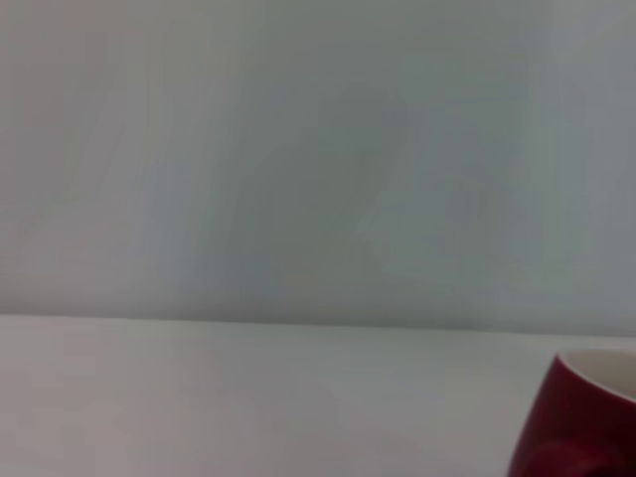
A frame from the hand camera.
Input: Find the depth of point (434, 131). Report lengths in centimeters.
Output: Estimated at 54.1 centimeters.
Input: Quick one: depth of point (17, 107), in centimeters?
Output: About 44.9 centimeters from the camera.
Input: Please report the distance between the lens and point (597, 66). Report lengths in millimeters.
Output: Close to 568 millimeters.
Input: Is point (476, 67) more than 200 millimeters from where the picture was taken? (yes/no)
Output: yes
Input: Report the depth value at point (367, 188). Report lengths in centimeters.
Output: Looks like 53.9 centimeters.
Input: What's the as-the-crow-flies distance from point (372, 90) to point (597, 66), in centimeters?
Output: They're about 22.5 centimeters apart.
